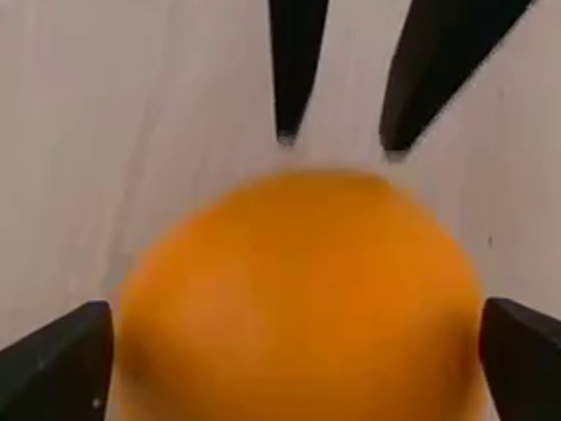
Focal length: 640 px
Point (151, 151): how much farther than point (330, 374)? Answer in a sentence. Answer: The range offset of point (151, 151) beyond point (330, 374) is 82 millimeters.
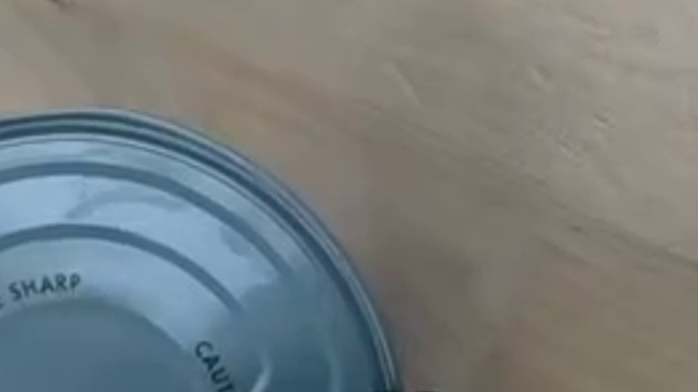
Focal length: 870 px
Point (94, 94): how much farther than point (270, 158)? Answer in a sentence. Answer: The range offset of point (94, 94) beyond point (270, 158) is 24 millimeters.
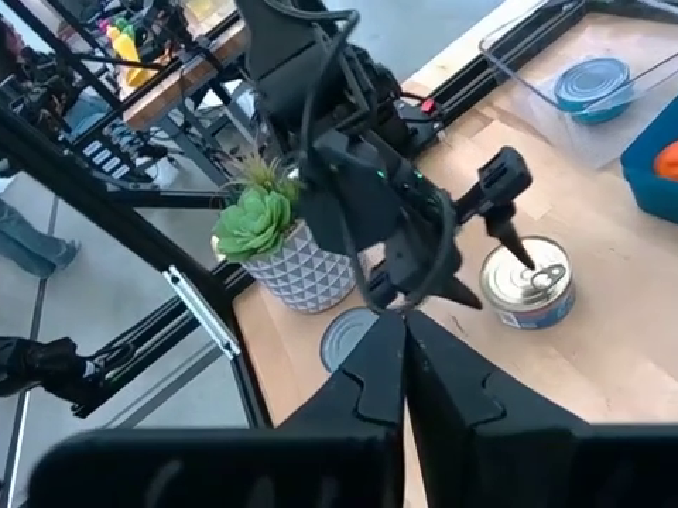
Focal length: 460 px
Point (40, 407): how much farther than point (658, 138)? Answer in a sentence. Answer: The range offset of point (40, 407) beyond point (658, 138) is 1999 millimeters.
